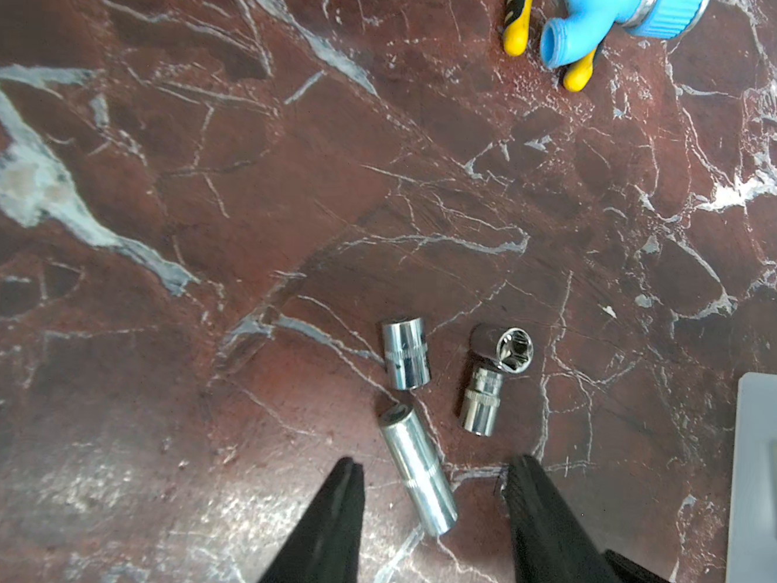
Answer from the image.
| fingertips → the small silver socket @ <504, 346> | 3 inches |
